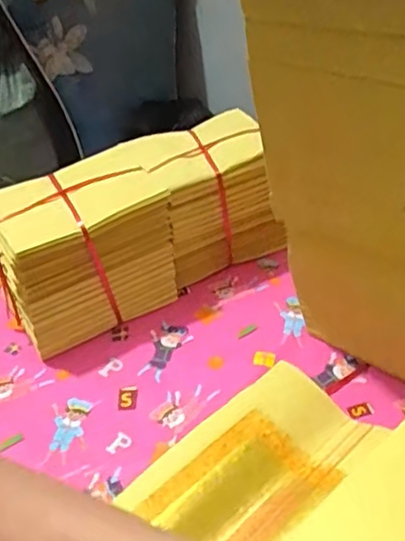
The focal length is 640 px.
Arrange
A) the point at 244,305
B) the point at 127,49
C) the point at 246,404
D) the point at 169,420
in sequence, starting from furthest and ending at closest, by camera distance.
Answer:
the point at 127,49 → the point at 244,305 → the point at 169,420 → the point at 246,404

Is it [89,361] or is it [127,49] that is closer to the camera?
[89,361]

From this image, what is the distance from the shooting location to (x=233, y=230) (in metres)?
0.71

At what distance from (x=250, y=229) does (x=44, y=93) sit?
0.81 m

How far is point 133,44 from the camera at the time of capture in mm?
1322

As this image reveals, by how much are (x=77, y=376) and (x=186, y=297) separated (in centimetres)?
15.1

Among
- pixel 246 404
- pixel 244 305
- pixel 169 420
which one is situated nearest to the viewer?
pixel 246 404

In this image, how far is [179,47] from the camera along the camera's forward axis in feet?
4.52

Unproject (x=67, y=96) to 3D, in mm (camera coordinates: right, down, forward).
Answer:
(-275, -354, 1295)

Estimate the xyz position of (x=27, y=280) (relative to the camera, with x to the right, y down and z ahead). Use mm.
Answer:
(-163, 10, 594)

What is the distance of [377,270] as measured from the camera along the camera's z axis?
0.52m

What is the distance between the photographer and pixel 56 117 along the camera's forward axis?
1360 mm

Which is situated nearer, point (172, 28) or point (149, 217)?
point (149, 217)

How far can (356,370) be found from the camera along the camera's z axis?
0.62 metres

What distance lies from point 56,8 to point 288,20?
2.964ft

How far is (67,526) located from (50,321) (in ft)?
1.36

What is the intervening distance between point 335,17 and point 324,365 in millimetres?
341

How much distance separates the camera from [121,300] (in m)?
0.67

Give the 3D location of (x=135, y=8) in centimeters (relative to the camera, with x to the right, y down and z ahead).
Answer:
(-13.7, -53.3, 130.0)

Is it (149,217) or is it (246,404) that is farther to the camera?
(149,217)

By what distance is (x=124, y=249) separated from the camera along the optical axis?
63.5 cm

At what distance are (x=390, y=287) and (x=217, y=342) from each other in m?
0.20

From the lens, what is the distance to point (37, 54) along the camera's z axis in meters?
1.21
